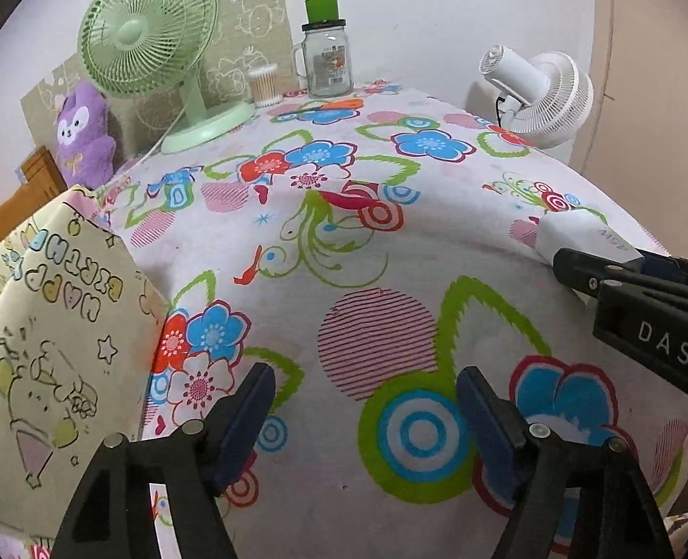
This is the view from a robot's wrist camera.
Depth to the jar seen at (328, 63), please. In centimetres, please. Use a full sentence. The depth of the jar seen at (328, 63) is 39.0 centimetres.
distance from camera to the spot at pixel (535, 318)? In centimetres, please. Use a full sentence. The spot at pixel (535, 318) sits 12.9 centimetres from the camera.
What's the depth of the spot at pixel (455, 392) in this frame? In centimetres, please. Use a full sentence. In camera coordinates, the spot at pixel (455, 392) has a depth of 11.3 centimetres.
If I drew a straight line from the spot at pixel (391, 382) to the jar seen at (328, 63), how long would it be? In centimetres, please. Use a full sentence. The jar seen at (328, 63) lies at a distance from the spot at pixel (391, 382) of about 47.7 centimetres.
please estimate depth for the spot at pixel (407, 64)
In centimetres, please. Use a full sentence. In camera coordinates, the spot at pixel (407, 64) has a depth of 55.0 centimetres.
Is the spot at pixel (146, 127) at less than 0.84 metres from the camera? yes
